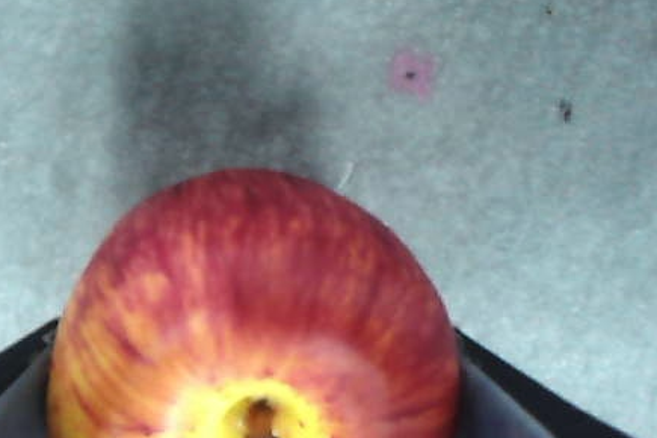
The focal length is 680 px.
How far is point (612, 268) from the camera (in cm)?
16.8
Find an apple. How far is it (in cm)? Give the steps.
Pixel: (254, 360)
Edges: (50, 371), (457, 367)
Apparent size = √((457 - 50)² + (371 - 367)²) = 407 px
Physical size ≈ 6.4 cm
Depth = focal length × physical size / apparent size = 680 × 6.4 / 407 = 10.7 cm
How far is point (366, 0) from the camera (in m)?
0.155
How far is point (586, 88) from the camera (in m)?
0.160
